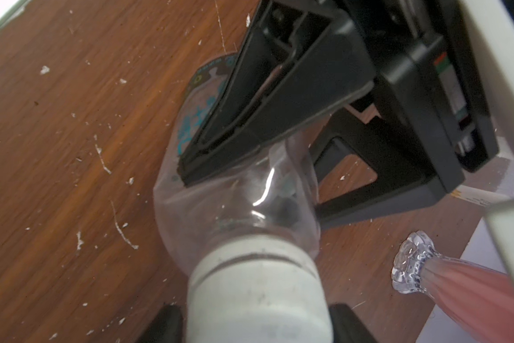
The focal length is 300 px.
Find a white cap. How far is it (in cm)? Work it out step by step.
Pixel: (259, 323)
Endpoints: (186, 331), (324, 296)
Size in the image = sqrt((324 - 186)^2 + (331 - 296)^2) = 142 px
Real size ≈ 4.0 cm
Depth = focal length * real size / size in the image = 300 * 4.0 / 142 = 8.5 cm
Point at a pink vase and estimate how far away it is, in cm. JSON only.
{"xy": [473, 291], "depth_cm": 35.9}
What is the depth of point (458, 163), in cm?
11.5
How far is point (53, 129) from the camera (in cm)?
18.1
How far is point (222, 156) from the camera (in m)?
0.112
